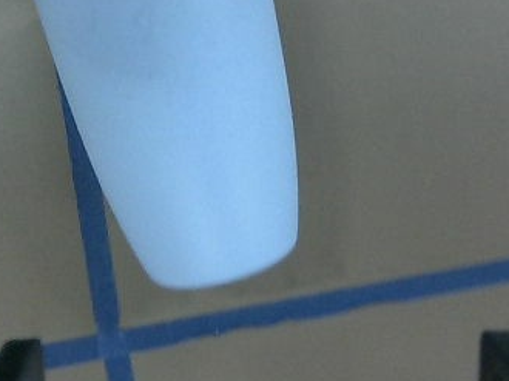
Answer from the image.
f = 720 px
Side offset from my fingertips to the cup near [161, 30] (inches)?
1.0 inches left
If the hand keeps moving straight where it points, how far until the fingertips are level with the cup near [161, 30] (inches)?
2.3 inches
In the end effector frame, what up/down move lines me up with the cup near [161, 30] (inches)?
2.8 inches up
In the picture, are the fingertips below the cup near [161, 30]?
yes
